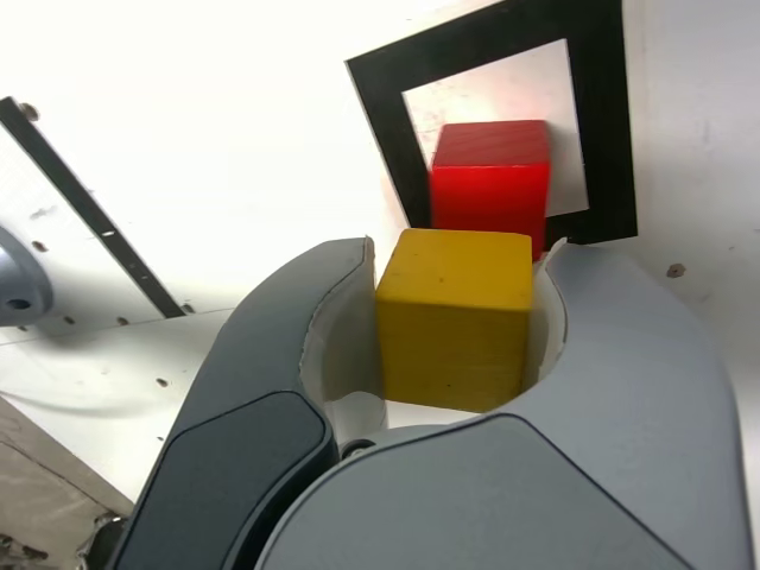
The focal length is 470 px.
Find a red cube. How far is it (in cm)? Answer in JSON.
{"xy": [492, 191], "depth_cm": 15.7}
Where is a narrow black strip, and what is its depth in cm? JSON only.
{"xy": [82, 208], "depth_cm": 26.6}
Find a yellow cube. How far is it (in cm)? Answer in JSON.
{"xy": [453, 316], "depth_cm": 11.1}
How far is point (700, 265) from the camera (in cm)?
20.3
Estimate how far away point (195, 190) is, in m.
0.239
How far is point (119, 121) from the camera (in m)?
0.224
